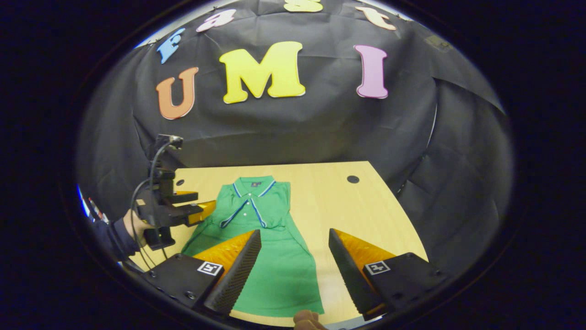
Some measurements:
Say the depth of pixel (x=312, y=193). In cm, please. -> 54.1 cm
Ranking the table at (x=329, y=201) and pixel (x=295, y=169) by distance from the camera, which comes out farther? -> pixel (x=295, y=169)
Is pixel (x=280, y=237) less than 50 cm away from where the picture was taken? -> yep
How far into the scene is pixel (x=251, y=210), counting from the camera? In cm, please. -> 46.8 cm
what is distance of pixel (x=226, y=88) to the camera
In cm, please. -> 51.1 cm
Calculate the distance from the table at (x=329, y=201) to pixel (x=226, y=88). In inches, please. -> 26.8 in
